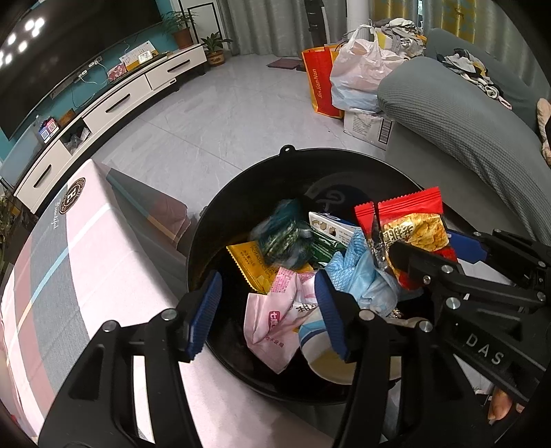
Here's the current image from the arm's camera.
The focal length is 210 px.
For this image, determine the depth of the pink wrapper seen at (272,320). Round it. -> 16 cm.
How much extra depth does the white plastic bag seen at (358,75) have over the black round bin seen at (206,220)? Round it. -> 39 cm.
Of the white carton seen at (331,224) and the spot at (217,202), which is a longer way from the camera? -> The white carton seen at (331,224).
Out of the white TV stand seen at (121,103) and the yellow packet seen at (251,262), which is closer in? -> The yellow packet.
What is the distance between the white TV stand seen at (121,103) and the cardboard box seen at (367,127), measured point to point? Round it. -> 171 cm.
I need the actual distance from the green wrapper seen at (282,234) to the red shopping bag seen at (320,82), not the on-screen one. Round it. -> 89 cm.
